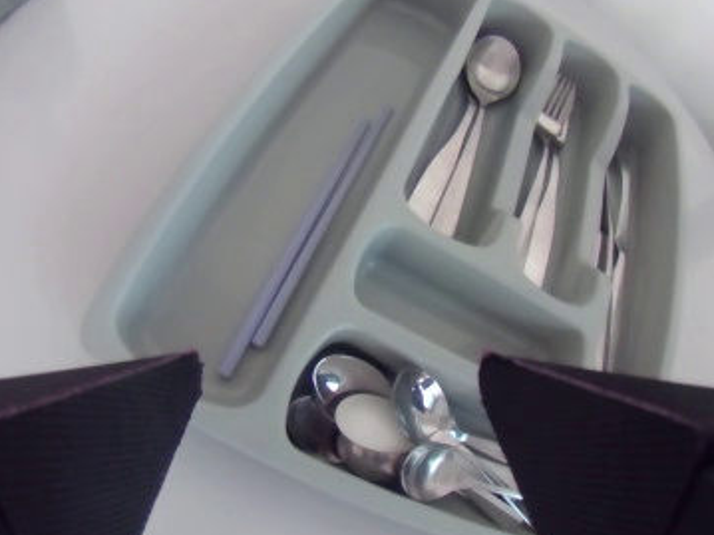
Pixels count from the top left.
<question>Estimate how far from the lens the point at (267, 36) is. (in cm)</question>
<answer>29.1</answer>
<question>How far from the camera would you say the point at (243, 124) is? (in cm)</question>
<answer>21.0</answer>
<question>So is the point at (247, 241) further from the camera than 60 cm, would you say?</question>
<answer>no</answer>
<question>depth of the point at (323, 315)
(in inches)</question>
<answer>7.3</answer>
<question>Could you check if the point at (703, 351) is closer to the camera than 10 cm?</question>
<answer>no</answer>
